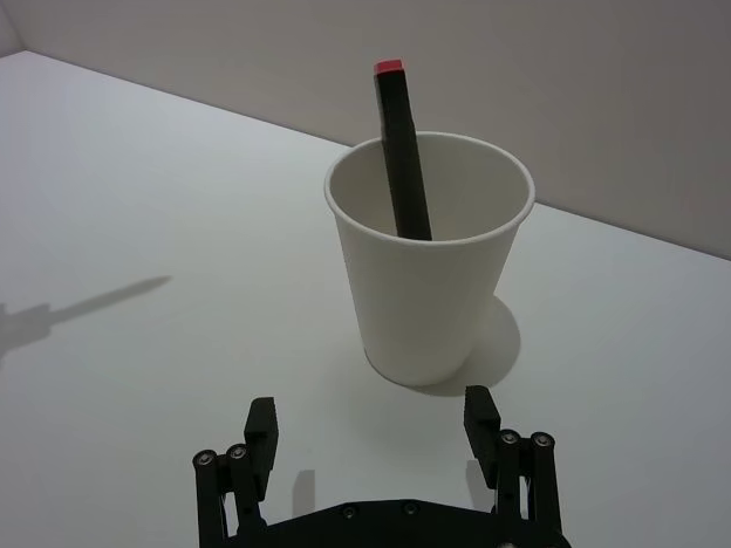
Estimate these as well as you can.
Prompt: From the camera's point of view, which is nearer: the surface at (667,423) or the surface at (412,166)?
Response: surface at (412,166)

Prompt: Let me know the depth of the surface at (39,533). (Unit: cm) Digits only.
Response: 21.2

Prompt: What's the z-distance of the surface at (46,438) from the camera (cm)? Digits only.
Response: 24.7

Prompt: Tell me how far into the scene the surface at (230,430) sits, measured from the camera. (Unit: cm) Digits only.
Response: 24.9

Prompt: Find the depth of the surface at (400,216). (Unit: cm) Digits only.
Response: 21.6

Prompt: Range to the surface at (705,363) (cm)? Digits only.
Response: 27.4

